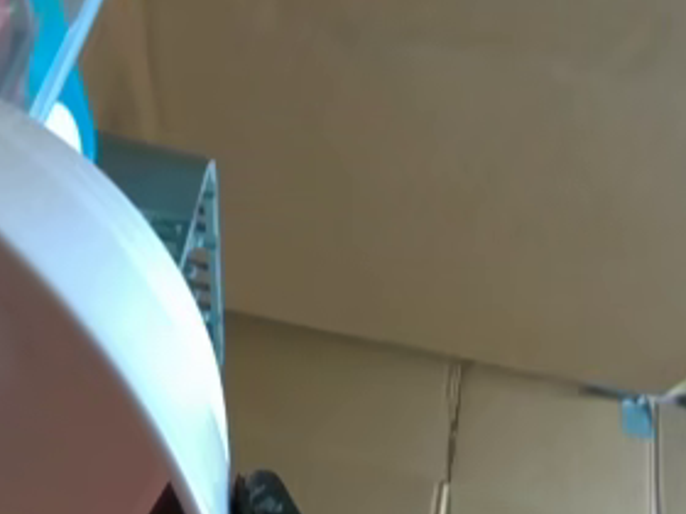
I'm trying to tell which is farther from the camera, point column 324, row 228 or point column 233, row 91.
Point column 324, row 228
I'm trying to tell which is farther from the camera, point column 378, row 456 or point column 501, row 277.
Point column 378, row 456
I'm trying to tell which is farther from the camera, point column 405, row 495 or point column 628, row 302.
Point column 405, row 495
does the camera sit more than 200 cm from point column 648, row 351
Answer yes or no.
No
